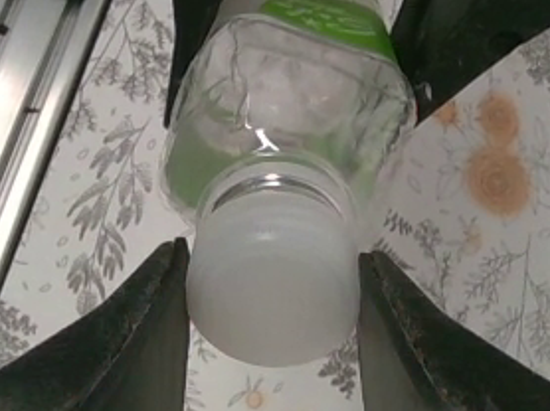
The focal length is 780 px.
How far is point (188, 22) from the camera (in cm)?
20.0
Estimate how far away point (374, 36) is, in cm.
20.1
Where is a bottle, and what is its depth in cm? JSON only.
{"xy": [295, 111], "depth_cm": 17.9}
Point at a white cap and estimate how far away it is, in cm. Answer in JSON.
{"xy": [274, 277], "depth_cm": 13.8}
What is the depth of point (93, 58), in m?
0.431
